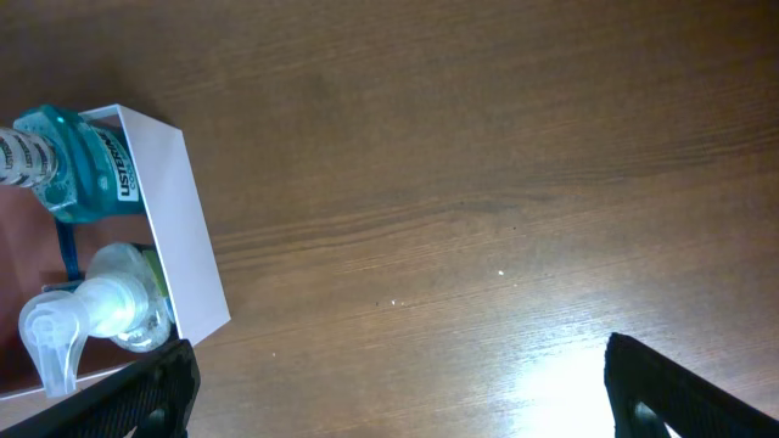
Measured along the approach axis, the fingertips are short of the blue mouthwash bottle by 6.5in.
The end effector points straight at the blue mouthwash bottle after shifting 7.9in left and 0.1in up.
